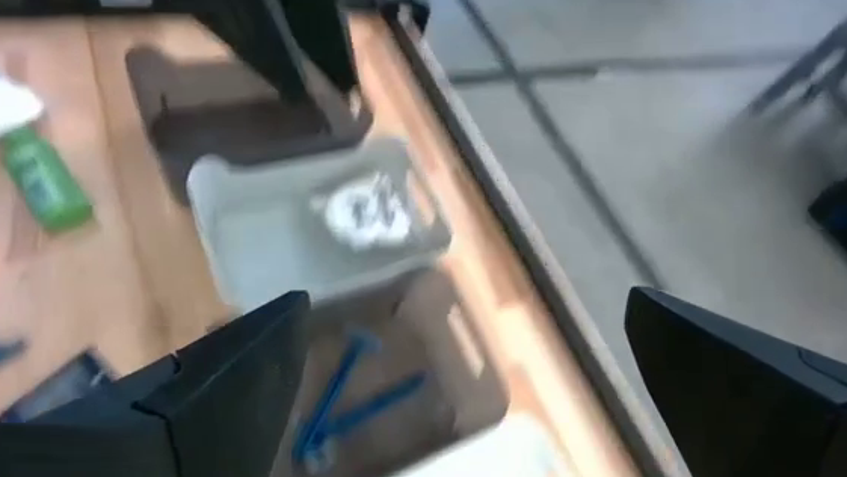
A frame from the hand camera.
**How far forward of the tool tip is the small green bottle at (55, 198), along the tool axis (metres)?**
Approximately 0.281 m.

**Looking down from my wrist, is the small green bottle at (55, 198) off to my left?**
Yes.

